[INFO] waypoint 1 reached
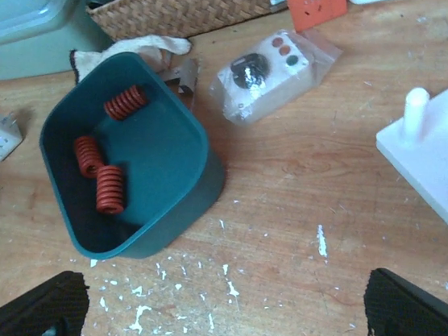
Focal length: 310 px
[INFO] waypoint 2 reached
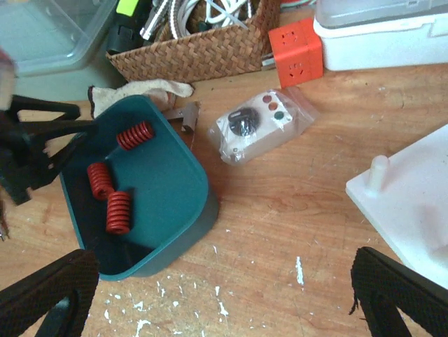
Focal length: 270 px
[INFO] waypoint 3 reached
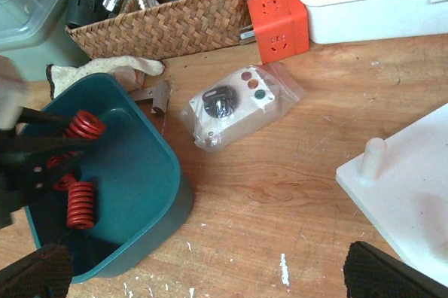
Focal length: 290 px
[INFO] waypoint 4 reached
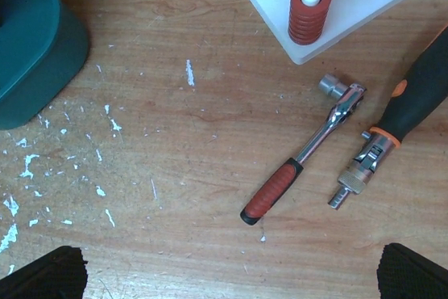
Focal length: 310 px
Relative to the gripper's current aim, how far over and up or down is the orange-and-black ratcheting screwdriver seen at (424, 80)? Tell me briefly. Approximately 0.149 m right and 0.013 m up.
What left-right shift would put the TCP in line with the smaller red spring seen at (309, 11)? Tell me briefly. 0.055 m right, more or less.
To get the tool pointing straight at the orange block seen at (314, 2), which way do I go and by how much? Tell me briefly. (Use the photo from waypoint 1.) About 0.092 m right and 0.089 m up.
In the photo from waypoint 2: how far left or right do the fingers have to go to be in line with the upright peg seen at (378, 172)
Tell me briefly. For the upright peg seen at (378, 172): 0.131 m right.
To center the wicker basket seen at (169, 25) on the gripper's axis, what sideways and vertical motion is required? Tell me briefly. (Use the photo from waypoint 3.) Jog 0.053 m left and 0.053 m up.
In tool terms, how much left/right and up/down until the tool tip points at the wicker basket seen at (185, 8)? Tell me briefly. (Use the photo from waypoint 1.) Adjust 0.055 m left and 0.084 m up.
